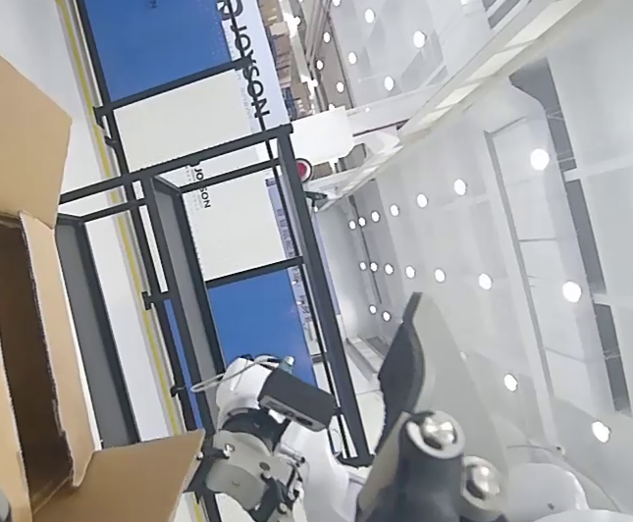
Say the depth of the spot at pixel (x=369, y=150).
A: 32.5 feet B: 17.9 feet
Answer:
B
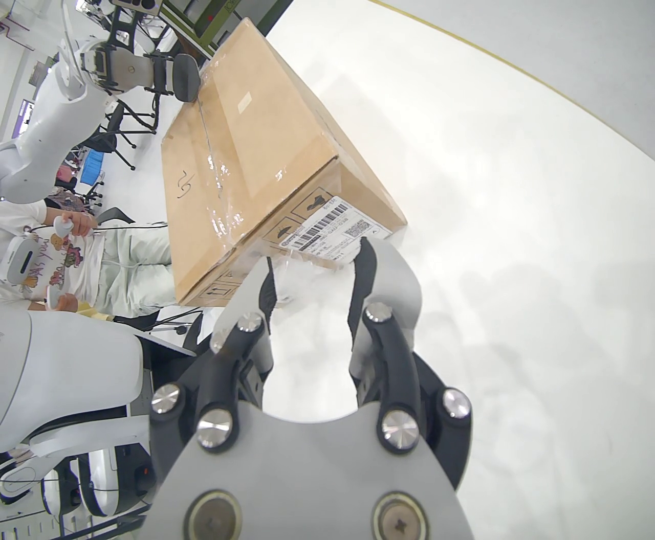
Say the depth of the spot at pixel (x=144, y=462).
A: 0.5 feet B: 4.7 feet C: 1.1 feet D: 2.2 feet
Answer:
B
